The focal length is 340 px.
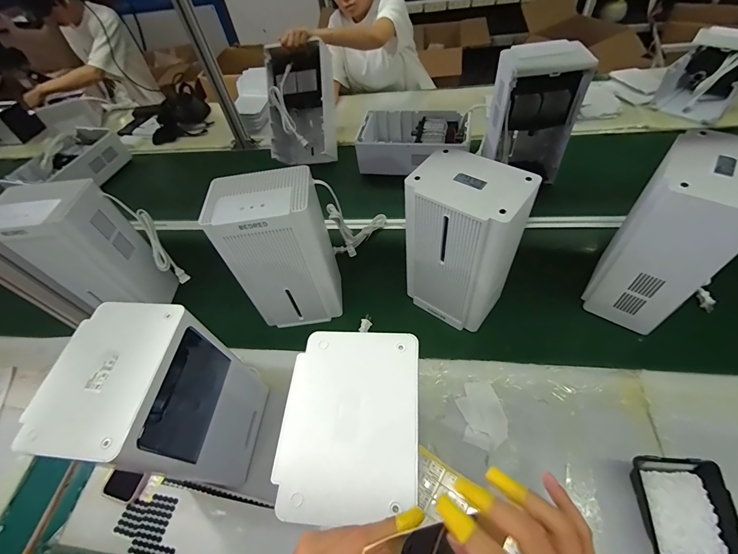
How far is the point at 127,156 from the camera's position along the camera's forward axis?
55.14 inches

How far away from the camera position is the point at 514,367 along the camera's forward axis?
71.8cm

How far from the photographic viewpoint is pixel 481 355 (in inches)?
30.22

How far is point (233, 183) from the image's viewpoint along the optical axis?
2.162 ft

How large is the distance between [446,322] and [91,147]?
1.424m

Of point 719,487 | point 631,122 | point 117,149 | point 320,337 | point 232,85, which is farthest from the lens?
point 232,85

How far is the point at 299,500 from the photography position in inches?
12.72

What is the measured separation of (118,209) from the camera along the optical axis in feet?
2.547

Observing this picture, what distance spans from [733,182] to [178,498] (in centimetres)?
107.1

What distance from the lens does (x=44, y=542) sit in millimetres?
631

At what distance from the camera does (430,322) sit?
836 mm

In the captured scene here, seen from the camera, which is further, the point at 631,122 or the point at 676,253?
the point at 631,122

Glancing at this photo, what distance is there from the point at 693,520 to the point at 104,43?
8.009ft

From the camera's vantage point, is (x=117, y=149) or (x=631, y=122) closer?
(x=631, y=122)

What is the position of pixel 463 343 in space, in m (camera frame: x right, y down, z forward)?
(0.219, 0.153, 0.792)

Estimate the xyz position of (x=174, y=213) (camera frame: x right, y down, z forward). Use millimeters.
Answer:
(-831, -273, 1471)

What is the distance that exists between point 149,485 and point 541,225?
42.85 inches

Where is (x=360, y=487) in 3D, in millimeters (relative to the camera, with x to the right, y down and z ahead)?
(-8, 198, 322)

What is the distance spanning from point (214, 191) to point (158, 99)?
1.559 metres

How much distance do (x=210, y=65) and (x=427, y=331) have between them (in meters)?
1.142

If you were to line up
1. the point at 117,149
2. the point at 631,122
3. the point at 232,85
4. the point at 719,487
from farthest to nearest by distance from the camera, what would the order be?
the point at 232,85 → the point at 117,149 → the point at 631,122 → the point at 719,487

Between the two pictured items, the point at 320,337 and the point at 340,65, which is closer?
the point at 320,337

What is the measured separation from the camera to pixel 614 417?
63.5cm
